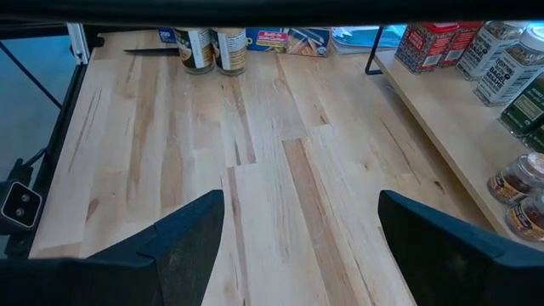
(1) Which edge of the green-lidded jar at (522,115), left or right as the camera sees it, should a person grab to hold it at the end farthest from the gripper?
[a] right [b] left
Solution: a
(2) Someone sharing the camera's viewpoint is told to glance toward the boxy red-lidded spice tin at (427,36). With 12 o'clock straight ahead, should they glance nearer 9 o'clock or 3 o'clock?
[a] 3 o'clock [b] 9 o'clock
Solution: a
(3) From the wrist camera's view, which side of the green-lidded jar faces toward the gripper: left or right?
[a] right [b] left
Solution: b
